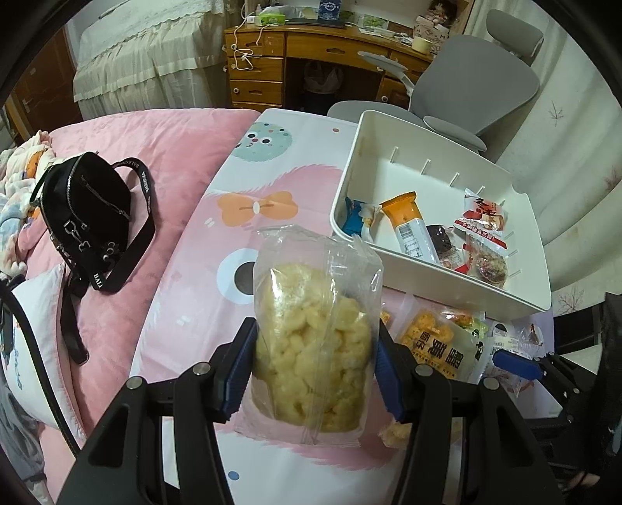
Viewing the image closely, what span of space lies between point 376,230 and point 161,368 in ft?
1.03

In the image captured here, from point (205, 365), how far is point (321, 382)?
46mm

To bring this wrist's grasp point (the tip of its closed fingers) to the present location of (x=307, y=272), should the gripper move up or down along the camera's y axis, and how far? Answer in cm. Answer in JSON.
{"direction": "up", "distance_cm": 3.1}

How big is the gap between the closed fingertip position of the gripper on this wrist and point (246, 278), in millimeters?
156

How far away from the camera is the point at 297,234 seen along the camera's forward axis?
11.3 cm

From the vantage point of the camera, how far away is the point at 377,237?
30.1cm

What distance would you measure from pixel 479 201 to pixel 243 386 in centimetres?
41.2

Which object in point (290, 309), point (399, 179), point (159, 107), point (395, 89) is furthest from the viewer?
point (159, 107)

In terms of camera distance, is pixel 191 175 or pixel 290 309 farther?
pixel 191 175

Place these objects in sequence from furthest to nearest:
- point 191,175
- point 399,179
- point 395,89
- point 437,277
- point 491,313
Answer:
1. point 395,89
2. point 191,175
3. point 399,179
4. point 491,313
5. point 437,277

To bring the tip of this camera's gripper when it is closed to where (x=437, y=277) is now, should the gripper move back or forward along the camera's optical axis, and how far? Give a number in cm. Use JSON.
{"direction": "forward", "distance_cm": 7.7}

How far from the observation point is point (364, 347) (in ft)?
0.31

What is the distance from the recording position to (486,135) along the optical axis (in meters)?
0.56

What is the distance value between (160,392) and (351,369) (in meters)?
0.08

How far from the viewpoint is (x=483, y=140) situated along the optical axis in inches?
22.69

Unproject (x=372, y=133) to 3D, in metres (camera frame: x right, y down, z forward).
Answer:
(0.098, -0.205, 0.329)

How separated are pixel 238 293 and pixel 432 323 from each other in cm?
21.4

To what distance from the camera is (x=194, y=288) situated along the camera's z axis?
257 millimetres

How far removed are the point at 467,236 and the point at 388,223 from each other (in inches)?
4.77

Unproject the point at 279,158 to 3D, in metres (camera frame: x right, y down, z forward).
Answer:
(-0.048, -0.167, 0.354)

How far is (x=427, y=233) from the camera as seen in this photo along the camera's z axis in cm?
27.2

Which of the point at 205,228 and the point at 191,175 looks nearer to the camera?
the point at 205,228

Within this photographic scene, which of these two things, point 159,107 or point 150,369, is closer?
point 150,369

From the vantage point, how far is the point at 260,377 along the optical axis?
96 mm

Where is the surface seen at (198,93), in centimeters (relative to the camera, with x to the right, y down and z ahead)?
(-63.1, -96.0, 99.7)

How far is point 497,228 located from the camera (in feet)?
0.89

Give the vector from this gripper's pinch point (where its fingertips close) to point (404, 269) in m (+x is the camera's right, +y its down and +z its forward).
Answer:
(0.090, -0.029, 0.084)
